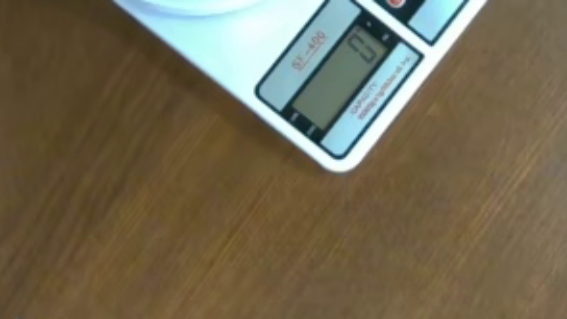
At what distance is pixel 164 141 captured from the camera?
1.104ft

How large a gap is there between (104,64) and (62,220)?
0.281 feet

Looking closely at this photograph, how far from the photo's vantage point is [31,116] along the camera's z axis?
34.9 centimetres

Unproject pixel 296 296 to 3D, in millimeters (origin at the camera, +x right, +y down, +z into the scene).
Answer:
(7, 70, 318)

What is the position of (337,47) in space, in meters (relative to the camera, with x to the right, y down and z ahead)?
(0.027, -0.056, 0.308)

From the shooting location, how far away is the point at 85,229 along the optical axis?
338mm

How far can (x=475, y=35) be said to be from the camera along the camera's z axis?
0.318 meters

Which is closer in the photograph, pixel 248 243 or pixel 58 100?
pixel 248 243

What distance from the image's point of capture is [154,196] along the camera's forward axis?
334mm

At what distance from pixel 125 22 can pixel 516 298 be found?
25.1 cm

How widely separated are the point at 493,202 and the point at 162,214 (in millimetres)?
170

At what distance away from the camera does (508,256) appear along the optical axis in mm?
305

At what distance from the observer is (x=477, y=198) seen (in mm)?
310

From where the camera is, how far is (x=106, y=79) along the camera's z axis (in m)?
0.345

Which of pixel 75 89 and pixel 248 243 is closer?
pixel 248 243

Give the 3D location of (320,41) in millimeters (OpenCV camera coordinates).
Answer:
(19, -58, 308)

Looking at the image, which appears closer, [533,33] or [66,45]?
[533,33]

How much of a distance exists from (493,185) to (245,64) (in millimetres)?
139

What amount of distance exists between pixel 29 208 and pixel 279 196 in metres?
0.133

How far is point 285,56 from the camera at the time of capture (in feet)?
1.014

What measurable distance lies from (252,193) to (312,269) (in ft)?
0.164
